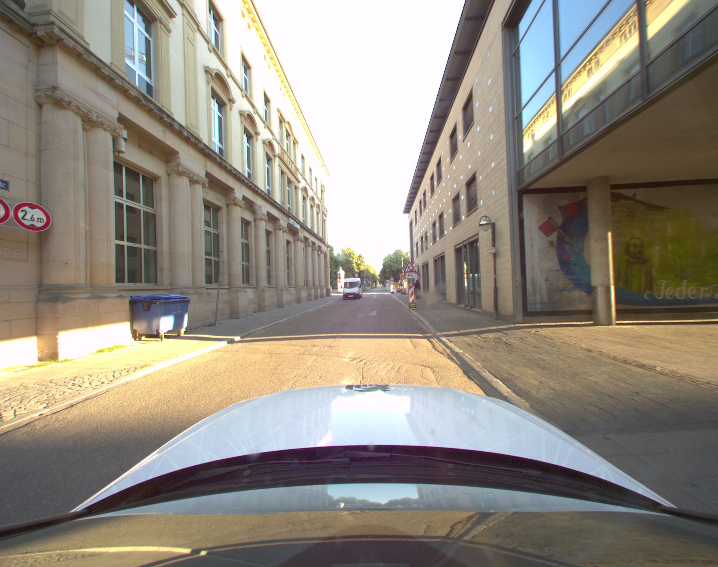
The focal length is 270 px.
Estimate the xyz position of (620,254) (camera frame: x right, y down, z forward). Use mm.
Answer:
(7953, -831, 8324)

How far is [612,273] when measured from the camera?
8.35 meters

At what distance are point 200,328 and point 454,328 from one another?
30.4ft

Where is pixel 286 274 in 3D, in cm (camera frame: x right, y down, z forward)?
(-584, -56, 2031)

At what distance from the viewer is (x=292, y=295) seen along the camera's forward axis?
22389 millimetres

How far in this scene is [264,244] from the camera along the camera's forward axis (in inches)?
658

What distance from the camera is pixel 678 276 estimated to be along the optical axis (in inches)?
324

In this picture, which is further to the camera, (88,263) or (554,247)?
(554,247)

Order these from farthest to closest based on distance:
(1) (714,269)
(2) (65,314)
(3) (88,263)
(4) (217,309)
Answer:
(4) (217,309), (1) (714,269), (3) (88,263), (2) (65,314)

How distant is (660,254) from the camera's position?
8.26 meters

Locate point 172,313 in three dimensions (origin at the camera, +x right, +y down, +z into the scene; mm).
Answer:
(-5831, 949, 8202)

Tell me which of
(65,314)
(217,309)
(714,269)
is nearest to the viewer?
(65,314)

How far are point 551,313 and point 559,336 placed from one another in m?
2.41

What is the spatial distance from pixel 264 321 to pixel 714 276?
15.9 metres

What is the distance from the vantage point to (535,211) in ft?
27.9

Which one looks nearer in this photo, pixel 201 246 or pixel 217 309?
pixel 201 246

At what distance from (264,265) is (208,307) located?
239 inches

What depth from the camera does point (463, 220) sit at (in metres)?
13.4

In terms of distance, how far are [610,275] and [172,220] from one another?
14.1 meters

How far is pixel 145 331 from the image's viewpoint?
25.9ft

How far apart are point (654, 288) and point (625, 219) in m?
2.26

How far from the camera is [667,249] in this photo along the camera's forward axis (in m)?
8.26
